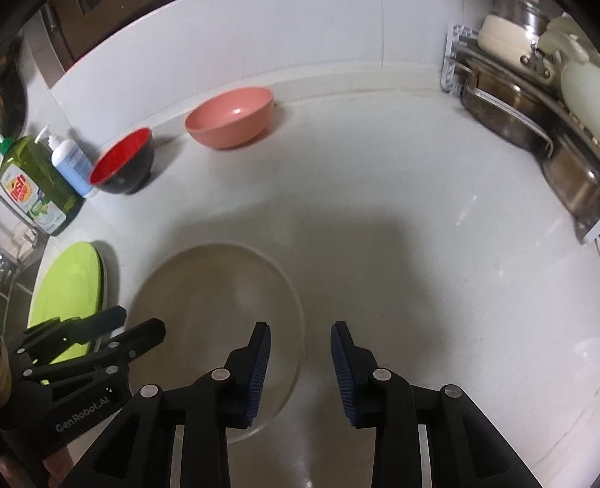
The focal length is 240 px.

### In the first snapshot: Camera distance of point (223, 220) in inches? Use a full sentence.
The scene depth at point (223, 220) is 9.5 inches.

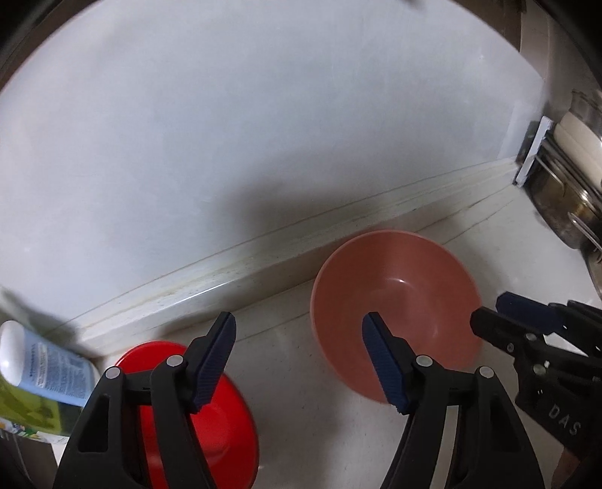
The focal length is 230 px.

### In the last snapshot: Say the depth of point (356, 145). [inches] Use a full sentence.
Point (356, 145) lies at roughly 5.5 inches from the camera.

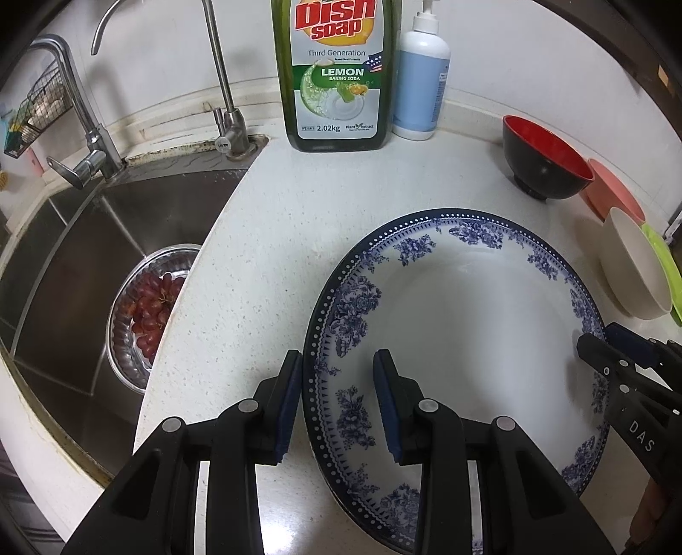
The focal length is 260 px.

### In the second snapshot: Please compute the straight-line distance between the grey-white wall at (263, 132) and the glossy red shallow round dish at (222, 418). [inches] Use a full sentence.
The estimated distance from the glossy red shallow round dish at (222, 418) to the grey-white wall at (263, 132) is 7.9 inches.

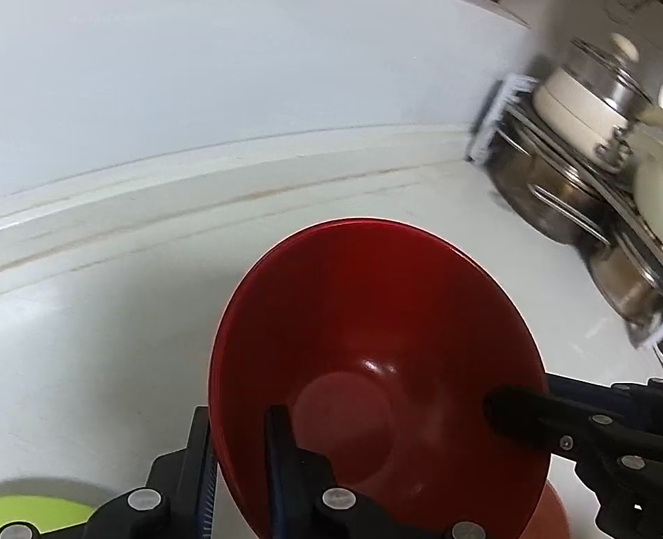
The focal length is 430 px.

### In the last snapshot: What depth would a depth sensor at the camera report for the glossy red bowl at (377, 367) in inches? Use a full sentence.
In camera coordinates, the glossy red bowl at (377, 367) has a depth of 6.9 inches.

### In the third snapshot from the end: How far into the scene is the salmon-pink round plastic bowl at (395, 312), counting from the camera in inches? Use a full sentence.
Along the camera's viewing axis, the salmon-pink round plastic bowl at (395, 312) is 7.0 inches out.

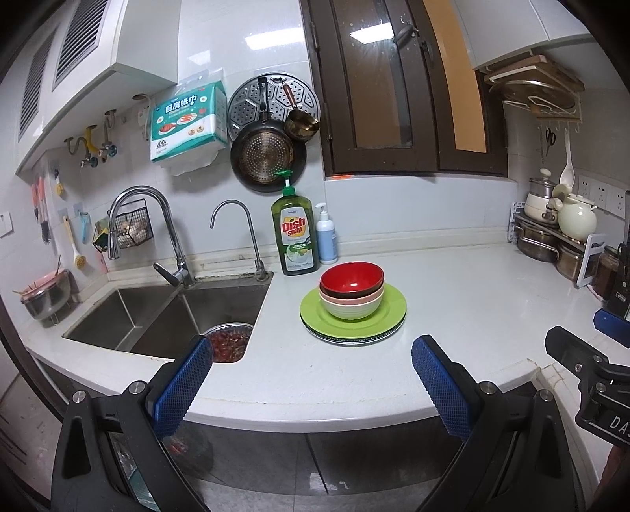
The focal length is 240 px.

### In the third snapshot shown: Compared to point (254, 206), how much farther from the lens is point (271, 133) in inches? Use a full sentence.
Seen from the camera, point (271, 133) lies further off than point (254, 206) by about 3.0 inches.

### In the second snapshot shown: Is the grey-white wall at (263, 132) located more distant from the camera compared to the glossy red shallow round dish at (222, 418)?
No.

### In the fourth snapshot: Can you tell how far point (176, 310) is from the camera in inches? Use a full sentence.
Relative to the camera, point (176, 310) sits at a depth of 12.4 inches.

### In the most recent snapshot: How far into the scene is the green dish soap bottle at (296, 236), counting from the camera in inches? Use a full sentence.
The green dish soap bottle at (296, 236) appears at a camera distance of 25.7 inches.

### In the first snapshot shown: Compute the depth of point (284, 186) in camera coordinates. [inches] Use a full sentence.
The camera's distance to point (284, 186) comes out to 10.1 inches.

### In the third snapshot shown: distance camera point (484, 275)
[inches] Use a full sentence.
Looking through the camera, point (484, 275) is about 6.1 inches away.

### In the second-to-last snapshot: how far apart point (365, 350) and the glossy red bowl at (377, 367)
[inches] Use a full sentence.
The distance separating point (365, 350) and the glossy red bowl at (377, 367) is roughly 0.4 inches.

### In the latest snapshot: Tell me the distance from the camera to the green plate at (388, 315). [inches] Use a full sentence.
The z-distance from the camera to the green plate at (388, 315) is 17.9 inches.

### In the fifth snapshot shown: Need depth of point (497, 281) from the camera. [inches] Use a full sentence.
Point (497, 281) appears at a camera distance of 20.5 inches.

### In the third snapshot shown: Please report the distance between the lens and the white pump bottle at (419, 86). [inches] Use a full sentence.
Along the camera's viewing axis, the white pump bottle at (419, 86) is 7.9 inches out.

